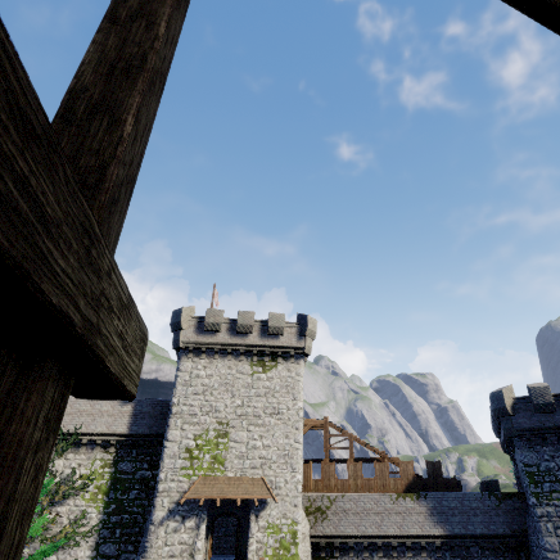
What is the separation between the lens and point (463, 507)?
28980 millimetres

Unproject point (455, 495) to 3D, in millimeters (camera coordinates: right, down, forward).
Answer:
(12779, 15533, 29421)

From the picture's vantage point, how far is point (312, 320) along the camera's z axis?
35.1 meters

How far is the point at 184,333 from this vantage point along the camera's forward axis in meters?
33.7

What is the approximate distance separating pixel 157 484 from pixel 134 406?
675cm

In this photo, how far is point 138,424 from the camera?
3310 centimetres

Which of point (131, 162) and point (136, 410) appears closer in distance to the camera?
point (131, 162)

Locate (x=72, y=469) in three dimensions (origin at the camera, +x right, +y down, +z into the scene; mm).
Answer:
(-14591, 13443, 31538)

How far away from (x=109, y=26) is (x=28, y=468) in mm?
2273

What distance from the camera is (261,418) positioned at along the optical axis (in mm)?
31566

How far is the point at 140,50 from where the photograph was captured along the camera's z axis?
2.31 metres

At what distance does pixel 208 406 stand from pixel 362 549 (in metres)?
14.8

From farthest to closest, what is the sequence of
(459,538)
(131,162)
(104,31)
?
(459,538)
(104,31)
(131,162)

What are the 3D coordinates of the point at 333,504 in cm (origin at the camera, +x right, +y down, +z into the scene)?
(405, 1639, 3071)

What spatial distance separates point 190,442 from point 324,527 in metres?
11.3

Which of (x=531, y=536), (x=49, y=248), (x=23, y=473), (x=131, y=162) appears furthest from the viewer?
(x=531, y=536)

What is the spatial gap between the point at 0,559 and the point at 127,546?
3471cm

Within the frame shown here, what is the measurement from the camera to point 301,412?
105 ft

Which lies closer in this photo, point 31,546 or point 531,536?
point 531,536

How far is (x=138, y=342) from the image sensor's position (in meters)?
1.92

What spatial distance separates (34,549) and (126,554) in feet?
19.3

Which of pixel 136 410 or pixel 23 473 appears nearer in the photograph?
pixel 23 473

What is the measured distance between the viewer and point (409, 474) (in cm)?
3118
